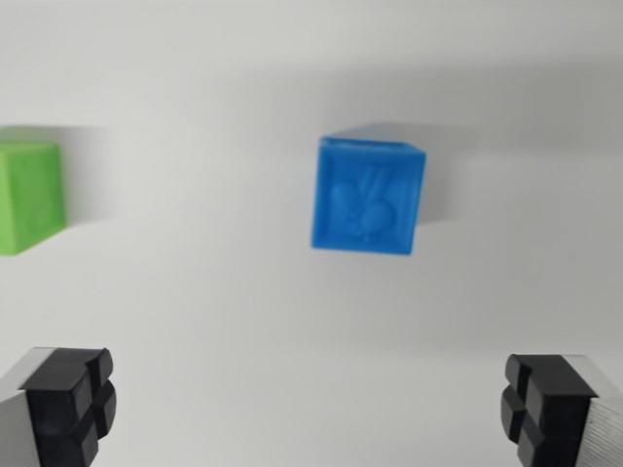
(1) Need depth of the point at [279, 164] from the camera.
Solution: 11.8 in
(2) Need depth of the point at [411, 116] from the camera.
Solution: 11.5 in
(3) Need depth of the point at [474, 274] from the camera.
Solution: 12.5 in
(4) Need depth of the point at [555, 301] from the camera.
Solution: 12.7 in
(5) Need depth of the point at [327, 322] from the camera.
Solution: 12.8 in
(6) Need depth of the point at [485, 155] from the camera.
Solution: 11.8 in
